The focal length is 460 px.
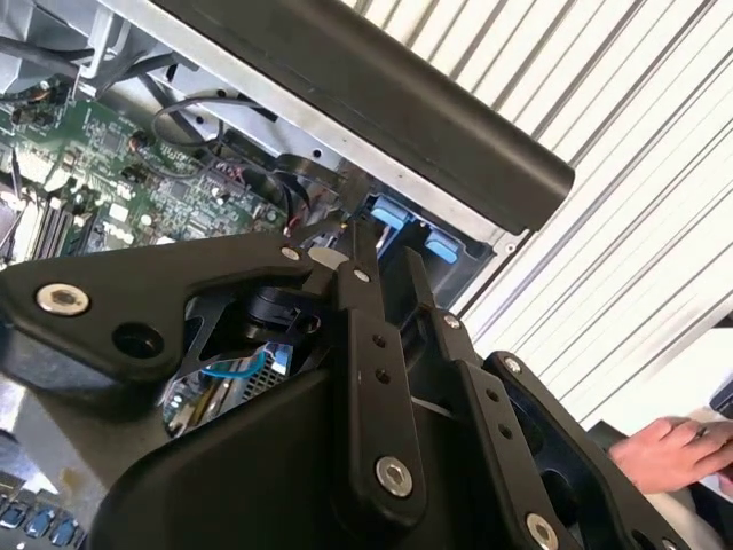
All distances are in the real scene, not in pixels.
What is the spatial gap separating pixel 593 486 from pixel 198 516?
0.074m

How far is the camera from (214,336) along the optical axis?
10.2 centimetres

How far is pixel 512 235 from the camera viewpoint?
0.207 meters

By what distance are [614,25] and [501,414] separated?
12.68 inches

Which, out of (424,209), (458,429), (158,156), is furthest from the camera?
(158,156)

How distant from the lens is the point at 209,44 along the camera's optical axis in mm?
177

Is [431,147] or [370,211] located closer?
[431,147]

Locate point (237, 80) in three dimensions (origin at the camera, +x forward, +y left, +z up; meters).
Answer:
(0.182, 0.051, 0.078)

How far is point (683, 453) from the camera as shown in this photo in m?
0.573

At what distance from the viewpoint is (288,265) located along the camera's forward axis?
0.364ft

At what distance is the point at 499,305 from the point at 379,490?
367 millimetres

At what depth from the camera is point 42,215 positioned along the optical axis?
1.198 ft

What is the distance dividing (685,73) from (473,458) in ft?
1.166

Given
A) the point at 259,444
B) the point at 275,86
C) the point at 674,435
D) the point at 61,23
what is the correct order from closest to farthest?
1. the point at 259,444
2. the point at 275,86
3. the point at 61,23
4. the point at 674,435

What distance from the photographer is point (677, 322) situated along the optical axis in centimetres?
40.6

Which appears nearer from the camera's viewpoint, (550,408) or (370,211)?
(550,408)

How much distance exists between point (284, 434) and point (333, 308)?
42 millimetres

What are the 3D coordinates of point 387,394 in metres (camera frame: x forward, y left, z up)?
(0.081, -0.004, -0.022)

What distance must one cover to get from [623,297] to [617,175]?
112 mm

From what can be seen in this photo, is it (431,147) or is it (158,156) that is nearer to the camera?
(431,147)

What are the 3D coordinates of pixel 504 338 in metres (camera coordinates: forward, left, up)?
(0.424, -0.131, -0.061)

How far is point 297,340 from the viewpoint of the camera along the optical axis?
111 millimetres

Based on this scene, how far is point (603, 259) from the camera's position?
0.382 m
